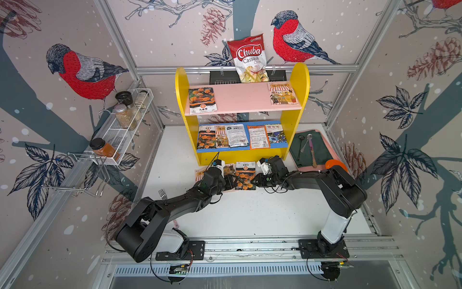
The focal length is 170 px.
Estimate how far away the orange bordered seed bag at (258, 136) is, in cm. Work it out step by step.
Actual size ~ 10.8 cm
Edges: (249, 138), (268, 135)
Size in pixels = sqrt((268 - 249)**2 + (138 - 135)**2) = 19 px
Depth = focal length * actual size / size in pixels = 170 * 10.8 / 19 = 96.6 cm
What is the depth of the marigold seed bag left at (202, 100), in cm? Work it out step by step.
Actual size ~ 11.3 cm
Edges: (189, 101), (215, 99)
Size in pixels = sqrt((215 - 189)**2 + (101 - 99)**2) = 26 px
Depth = focal length * actual size / size in pixels = 170 * 11.3 / 26 = 73.9 cm
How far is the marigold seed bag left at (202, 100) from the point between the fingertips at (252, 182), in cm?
49.9
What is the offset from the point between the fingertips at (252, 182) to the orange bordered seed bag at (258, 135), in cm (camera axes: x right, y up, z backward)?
3.7, 25.4, -4.0
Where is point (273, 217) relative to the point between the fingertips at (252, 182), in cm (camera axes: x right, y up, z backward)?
9.7, -14.3, 9.8
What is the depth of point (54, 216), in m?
0.51
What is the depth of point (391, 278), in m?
0.70
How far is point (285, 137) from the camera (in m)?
0.96
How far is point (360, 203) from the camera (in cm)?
50.4
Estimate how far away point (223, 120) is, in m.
1.26
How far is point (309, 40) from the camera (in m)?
0.88
